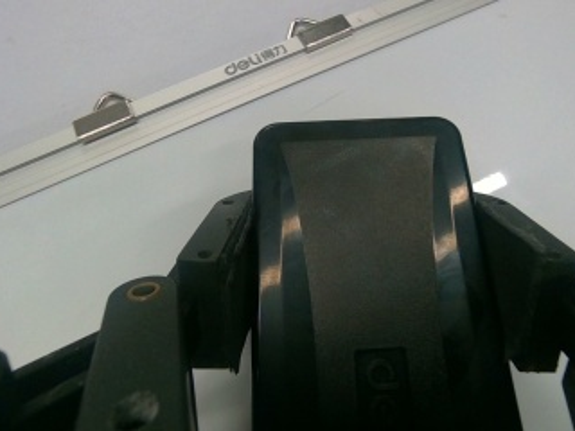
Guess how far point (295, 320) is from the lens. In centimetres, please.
Approx. 7.1 cm.
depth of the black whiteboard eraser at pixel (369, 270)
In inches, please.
Approx. 2.9 in.
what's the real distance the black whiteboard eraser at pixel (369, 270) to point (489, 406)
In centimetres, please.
Approx. 3.1 cm.
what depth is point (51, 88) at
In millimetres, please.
Approx. 152 mm.
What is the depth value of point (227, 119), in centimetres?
Approx. 12.9 cm.
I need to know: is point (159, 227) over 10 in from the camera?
No.
